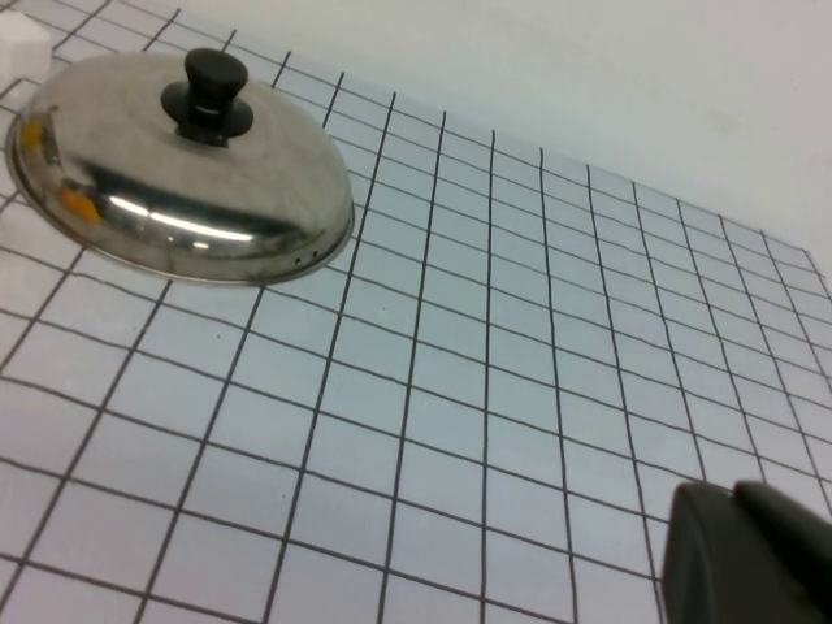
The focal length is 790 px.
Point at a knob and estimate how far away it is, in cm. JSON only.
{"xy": [206, 107], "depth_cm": 49.1}
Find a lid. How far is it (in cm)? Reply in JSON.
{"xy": [177, 168], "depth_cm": 46.7}
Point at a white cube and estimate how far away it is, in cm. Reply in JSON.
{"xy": [24, 39], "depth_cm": 52.9}
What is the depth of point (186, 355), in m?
0.429
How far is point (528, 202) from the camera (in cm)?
68.8
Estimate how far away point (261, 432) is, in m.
0.413
